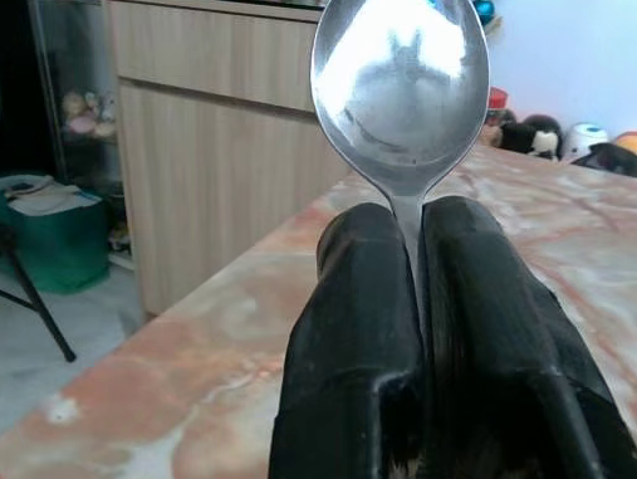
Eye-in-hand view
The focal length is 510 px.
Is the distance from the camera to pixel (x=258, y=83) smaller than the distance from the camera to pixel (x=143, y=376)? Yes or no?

no

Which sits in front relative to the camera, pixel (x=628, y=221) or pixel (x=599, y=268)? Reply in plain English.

Comparing pixel (x=628, y=221) and pixel (x=599, y=268), the smaller distance from the camera belongs to pixel (x=599, y=268).

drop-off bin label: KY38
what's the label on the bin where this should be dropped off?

the drop-off bin label is KY38.

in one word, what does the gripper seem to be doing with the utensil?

holding

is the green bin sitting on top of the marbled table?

no, it's on the floor.

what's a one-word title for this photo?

spoon

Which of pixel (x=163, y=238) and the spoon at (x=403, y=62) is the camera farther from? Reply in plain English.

Comparing pixel (x=163, y=238) with the spoon at (x=403, y=62), the object at greater depth is pixel (x=163, y=238).

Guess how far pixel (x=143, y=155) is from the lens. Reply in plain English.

The range from the camera to pixel (x=143, y=155) is 109.7 cm.

